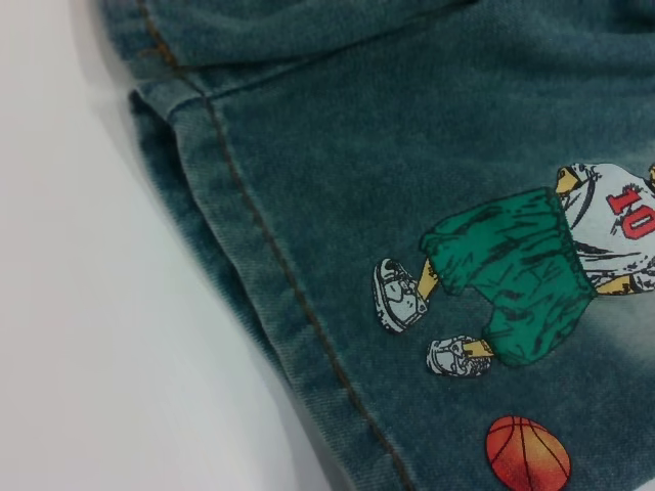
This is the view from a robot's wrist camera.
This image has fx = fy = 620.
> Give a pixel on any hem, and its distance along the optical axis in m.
256,235, 0.202 metres
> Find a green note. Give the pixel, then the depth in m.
I can't answer that: there isn't a green note in the photo.
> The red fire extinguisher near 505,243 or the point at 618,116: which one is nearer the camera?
The camera can't see the red fire extinguisher from here.
